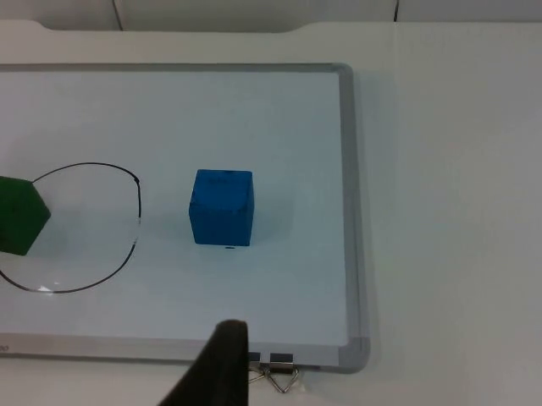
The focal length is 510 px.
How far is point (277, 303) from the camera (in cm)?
43.7
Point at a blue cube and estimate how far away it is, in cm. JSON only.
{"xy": [222, 207], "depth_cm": 43.8}
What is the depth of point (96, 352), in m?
0.418
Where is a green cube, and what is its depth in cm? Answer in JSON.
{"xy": [19, 216], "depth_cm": 44.9}
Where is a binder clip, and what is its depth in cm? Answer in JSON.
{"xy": [276, 372], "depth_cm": 40.4}
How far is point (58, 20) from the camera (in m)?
0.780
